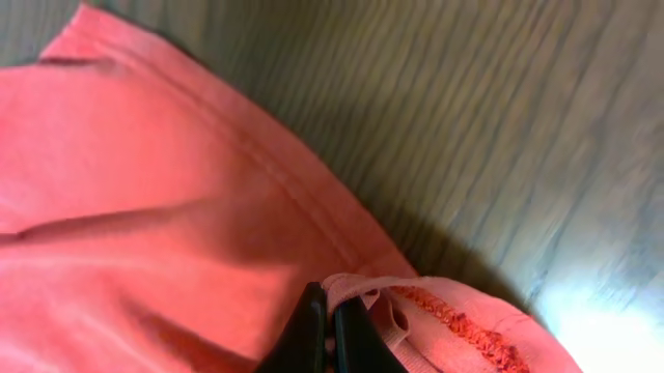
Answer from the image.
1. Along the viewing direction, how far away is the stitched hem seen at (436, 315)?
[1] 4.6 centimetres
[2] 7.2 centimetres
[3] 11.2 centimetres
3
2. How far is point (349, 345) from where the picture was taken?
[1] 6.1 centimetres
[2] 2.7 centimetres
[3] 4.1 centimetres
1
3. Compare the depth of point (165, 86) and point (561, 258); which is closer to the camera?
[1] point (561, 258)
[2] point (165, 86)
1
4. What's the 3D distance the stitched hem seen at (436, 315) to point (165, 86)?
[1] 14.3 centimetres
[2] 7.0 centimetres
1
